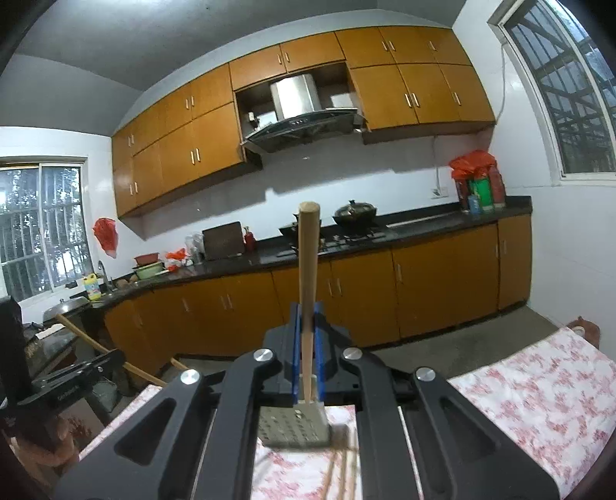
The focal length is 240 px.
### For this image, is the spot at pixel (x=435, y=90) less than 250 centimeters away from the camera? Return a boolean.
True

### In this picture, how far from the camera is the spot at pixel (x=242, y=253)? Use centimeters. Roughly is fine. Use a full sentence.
Along the camera's viewing axis, the spot at pixel (x=242, y=253) is 207 centimeters out.

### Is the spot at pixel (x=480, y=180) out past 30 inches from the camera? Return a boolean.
True

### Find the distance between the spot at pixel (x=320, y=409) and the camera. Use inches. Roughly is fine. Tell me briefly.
The spot at pixel (x=320, y=409) sits 12 inches from the camera.

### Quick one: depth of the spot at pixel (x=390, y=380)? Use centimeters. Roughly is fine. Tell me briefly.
The depth of the spot at pixel (x=390, y=380) is 7 centimeters.

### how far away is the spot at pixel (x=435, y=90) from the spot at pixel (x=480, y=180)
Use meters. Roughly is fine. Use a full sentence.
Measured point to point, the spot at pixel (x=480, y=180) and the spot at pixel (x=435, y=90) are 0.79 meters apart.

